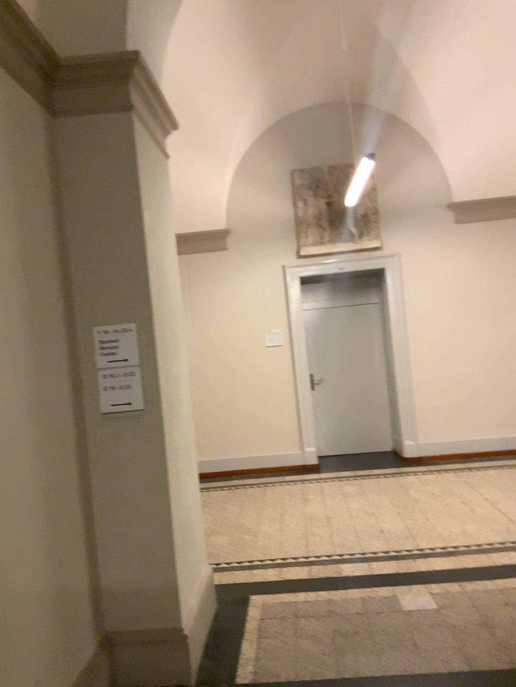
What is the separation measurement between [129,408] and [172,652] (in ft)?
3.83

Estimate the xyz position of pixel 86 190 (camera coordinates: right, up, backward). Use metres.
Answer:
(-0.82, 0.70, -2.75)

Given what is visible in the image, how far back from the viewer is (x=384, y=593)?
343 centimetres

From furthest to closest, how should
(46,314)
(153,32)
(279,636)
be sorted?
(279,636) > (153,32) > (46,314)

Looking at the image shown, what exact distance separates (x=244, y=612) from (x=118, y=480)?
1.25 metres

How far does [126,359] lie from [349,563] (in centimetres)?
223

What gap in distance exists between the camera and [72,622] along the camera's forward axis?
243 cm

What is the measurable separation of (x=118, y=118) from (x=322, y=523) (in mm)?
3413

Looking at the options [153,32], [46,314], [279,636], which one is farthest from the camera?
[279,636]

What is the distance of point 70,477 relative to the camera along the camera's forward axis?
2.52 meters

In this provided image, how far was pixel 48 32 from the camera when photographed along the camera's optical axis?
256 cm

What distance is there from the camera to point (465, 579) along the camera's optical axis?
350 centimetres

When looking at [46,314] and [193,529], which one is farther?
[193,529]

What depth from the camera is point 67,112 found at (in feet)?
8.88

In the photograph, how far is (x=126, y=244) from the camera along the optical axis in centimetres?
277

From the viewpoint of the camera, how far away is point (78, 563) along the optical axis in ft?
8.27

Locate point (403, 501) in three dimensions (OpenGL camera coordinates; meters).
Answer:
(1.28, -1.45, -4.97)

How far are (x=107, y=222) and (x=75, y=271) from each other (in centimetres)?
28

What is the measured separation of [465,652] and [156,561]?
5.08 feet

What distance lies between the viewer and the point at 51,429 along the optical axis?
7.80 ft

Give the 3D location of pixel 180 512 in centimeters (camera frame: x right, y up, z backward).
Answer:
(-40, -92, -296)

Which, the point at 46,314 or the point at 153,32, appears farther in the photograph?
the point at 153,32
